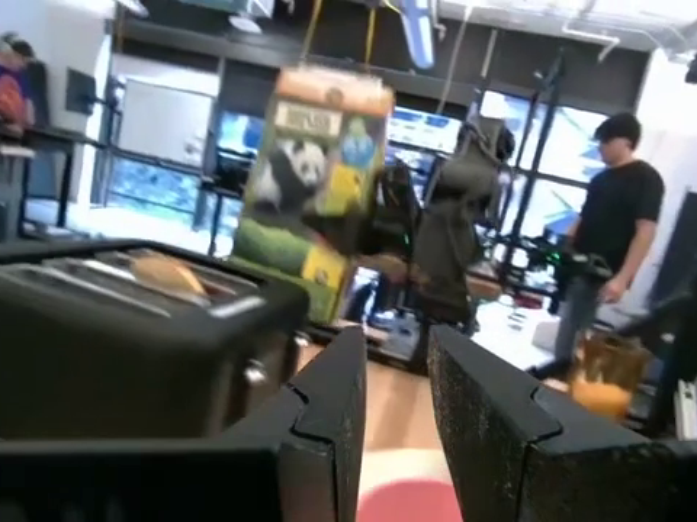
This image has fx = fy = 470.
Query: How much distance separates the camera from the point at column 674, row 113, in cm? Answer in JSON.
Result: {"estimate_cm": 395.7}
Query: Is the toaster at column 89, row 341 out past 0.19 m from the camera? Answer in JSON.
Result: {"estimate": true}
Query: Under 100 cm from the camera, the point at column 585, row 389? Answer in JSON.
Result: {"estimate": true}
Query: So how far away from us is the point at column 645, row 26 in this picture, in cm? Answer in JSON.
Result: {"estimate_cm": 398.2}
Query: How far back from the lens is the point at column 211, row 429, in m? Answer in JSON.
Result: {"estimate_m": 0.314}
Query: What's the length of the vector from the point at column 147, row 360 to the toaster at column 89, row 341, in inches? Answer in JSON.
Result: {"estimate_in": 1.6}
